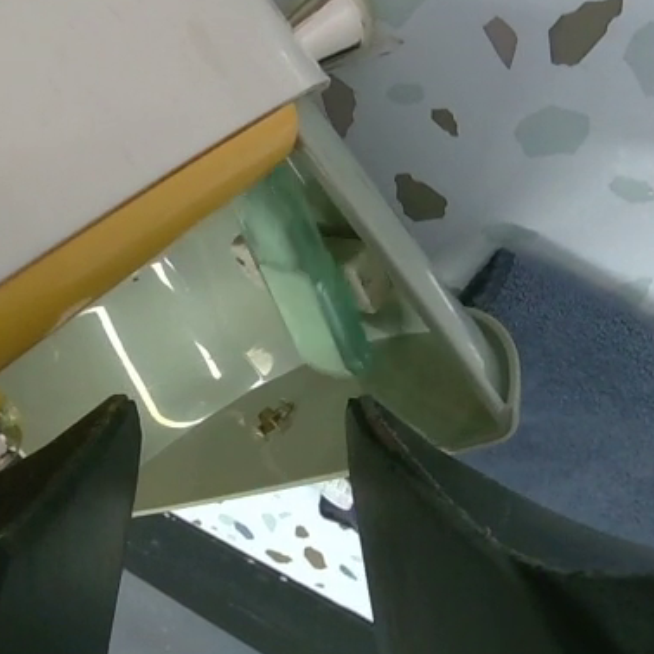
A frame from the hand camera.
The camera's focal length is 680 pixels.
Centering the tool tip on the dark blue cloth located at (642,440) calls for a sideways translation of 13 cm right.
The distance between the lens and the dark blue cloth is 22 cm.
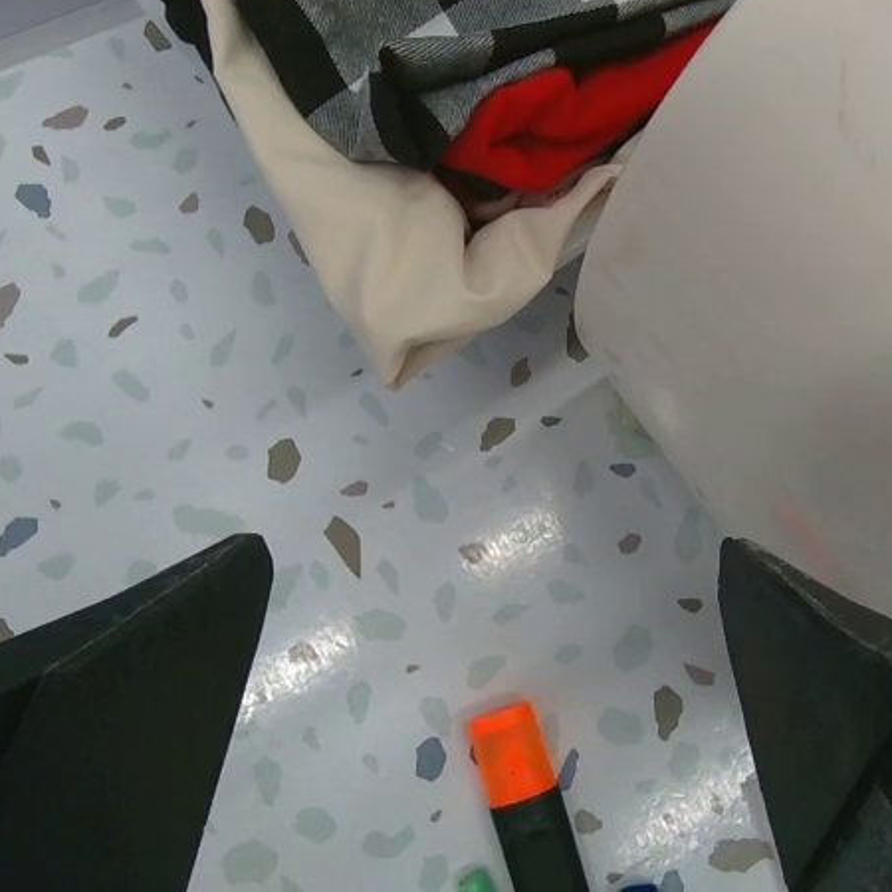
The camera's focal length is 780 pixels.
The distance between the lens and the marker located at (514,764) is 29 cm.
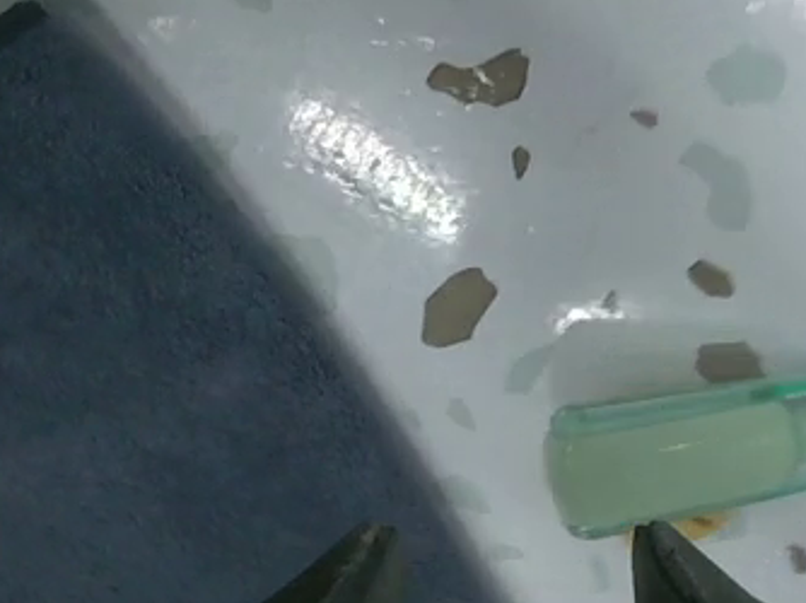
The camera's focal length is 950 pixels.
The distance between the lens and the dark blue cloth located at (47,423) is 21 cm.
